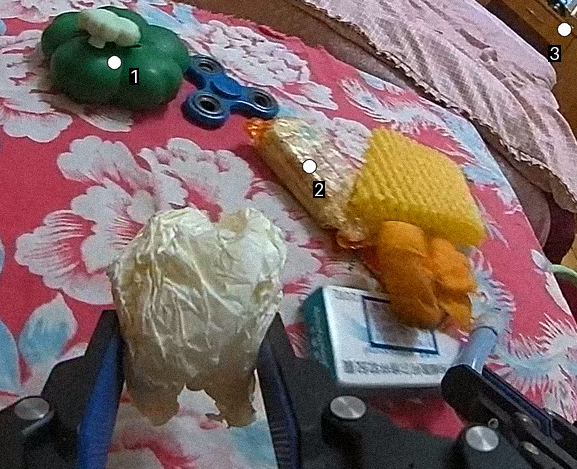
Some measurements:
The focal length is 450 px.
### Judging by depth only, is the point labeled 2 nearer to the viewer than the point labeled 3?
Yes

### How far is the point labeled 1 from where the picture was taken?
22.3 centimetres

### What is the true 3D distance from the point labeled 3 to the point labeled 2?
310.8 centimetres

